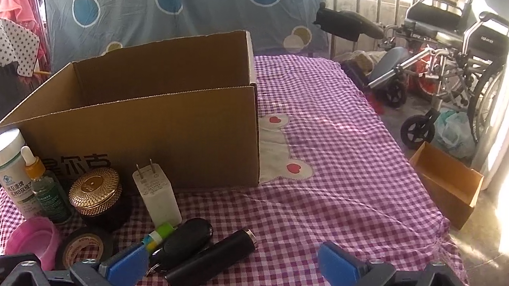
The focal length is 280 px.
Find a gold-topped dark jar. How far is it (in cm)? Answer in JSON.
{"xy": [94, 195], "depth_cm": 22.9}
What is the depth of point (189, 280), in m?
0.190
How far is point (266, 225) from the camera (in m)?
0.239
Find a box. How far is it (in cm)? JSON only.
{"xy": [176, 103], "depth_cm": 21.7}
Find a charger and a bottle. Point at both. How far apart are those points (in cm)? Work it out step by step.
Charger: pixel (153, 185), depth ≈ 22.8 cm
Bottle: pixel (46, 188), depth ≈ 23.3 cm
Difference in the image plane ≈ 11.7 cm
Depth difference = 23.3 - 22.8 = 0.5 cm
Straight-line distance = √(difference in the image plane² + depth difference²) = √(11.7² + 0.5²) = 11.7 cm
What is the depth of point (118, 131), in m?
0.235
